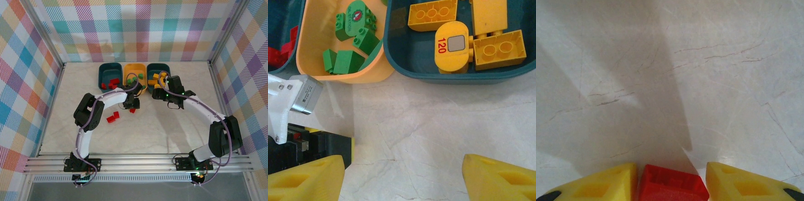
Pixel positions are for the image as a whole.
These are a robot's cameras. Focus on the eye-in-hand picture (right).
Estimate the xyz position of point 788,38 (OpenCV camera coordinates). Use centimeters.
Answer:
(5.8, -3.1, 8.9)

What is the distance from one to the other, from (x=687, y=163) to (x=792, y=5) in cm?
9.3

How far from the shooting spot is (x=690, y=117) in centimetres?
9.1

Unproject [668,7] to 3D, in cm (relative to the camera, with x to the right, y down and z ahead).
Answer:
(-0.1, -4.0, 7.8)

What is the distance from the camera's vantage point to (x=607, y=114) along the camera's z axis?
84 millimetres

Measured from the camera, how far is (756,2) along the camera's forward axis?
8.3cm

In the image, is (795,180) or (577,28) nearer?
(577,28)

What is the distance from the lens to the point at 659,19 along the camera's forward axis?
7.8 cm

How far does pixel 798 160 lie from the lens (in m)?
0.107

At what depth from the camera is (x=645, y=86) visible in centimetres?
8.4

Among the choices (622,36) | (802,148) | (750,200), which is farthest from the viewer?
(802,148)

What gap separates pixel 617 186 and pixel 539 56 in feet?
0.204

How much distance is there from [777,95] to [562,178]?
0.119 m

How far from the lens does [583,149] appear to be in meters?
0.086

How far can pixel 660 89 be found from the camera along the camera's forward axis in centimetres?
8.5

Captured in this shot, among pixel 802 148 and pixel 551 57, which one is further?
pixel 802 148

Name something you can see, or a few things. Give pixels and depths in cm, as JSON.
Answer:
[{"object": "red brick", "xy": [671, 194], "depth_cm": 7.8}, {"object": "table", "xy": [709, 62], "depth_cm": 8.6}]

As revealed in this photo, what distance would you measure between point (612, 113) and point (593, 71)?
21 mm
